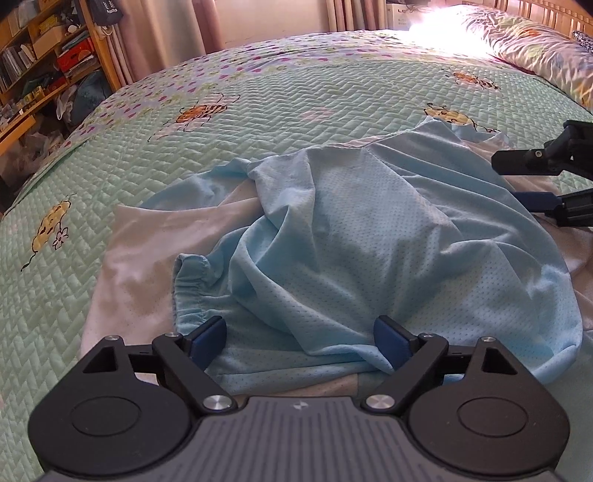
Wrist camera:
[request] For the log: distance between the surface at (295, 31) and the surface at (408, 100)? I need it in centimetres. Reply in plain English.
[reply] It's about 195 cm.
[request] Is the surface at (207, 34) located more distant from the camera compared to the surface at (519, 143)? Reply YES or NO.
[reply] YES
[request] Estimate, in the real 3D scene, the distance from the surface at (199, 233) to the surface at (519, 143). I need it in centimetres. Reply in plain English.
[reply] About 38 cm apart.
